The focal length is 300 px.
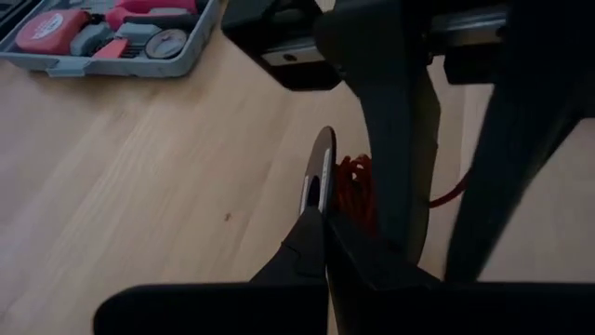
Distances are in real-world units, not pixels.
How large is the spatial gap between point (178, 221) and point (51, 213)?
3.95 inches

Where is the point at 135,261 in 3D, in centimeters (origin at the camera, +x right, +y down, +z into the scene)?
(-10.7, 6.0, 19.5)

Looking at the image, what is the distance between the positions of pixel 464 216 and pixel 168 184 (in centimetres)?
20.3

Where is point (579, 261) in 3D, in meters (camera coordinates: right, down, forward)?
(0.158, 0.052, 0.168)

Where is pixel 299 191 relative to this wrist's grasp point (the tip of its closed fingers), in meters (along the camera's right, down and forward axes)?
(-0.010, -0.005, 0.099)

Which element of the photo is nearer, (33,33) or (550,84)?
(550,84)

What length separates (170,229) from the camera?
0.671 ft

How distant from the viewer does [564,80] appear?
6.3 cm

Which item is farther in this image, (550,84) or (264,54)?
(264,54)

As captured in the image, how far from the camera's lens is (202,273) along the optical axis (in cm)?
18.7

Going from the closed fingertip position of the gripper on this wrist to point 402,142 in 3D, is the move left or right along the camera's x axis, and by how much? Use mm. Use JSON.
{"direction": "right", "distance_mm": 18}

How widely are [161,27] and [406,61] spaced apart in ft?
0.967

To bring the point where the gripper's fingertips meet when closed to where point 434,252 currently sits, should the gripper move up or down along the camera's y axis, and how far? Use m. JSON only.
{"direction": "down", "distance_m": 0.030}

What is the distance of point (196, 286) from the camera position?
0.037 metres

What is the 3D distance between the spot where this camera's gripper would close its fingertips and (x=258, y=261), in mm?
93

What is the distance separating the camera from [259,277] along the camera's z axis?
0.198 ft

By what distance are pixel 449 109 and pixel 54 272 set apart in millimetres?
302

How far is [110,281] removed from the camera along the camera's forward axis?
190mm

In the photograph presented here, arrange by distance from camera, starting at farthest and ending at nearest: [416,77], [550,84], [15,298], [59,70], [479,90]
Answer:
[59,70] > [479,90] > [15,298] > [416,77] > [550,84]

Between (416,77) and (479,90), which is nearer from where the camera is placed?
(416,77)

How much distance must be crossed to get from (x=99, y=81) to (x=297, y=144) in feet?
0.702

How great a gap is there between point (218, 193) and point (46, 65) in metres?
0.226

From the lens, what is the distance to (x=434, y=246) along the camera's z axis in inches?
7.11

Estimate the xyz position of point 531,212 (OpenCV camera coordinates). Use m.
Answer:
(0.144, 0.026, 0.185)

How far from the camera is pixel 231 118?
0.816 feet

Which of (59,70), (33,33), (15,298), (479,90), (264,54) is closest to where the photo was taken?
(264,54)

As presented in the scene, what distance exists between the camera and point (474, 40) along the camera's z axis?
0.319ft
